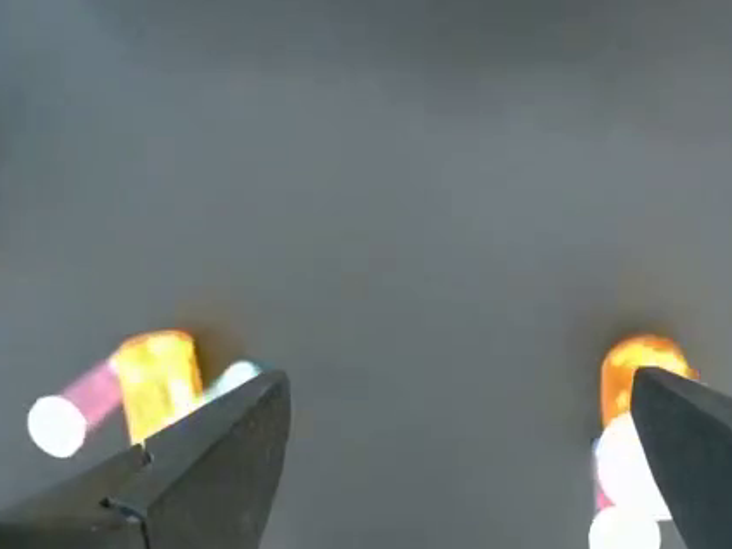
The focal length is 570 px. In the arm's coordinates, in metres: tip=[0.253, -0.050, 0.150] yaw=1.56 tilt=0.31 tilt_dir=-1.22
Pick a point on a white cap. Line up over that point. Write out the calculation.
White cap: pixel (56, 419)
Spot straight below the gripper: (551, 190)
Gap right in the image ≈ -0.227 m
Gap up in the image ≈ -0.114 m
Image right, in the arm's axes = (cos(yaw), sin(yaw)) = (cos(1.56), sin(1.56)) = (0.011, 1.000)
Image up, in the arm's axes = (-sin(yaw), cos(yaw)) = (-1.000, 0.011)
Move = gap right × image right + gap up × image up = -0.227 × (0.011, 1.000) + (-0.114) × (-1.000, 0.011) = (0.112, -0.228) m
New position = tip + move = (0.253, -0.050) + (0.112, -0.228) = (0.365, -0.278) m
Distance to move = √(0.112² + (-0.228)²) = 0.254 m
Lined up before the move (within 0.02 m)? 0.254 ≥ 0.02, so no
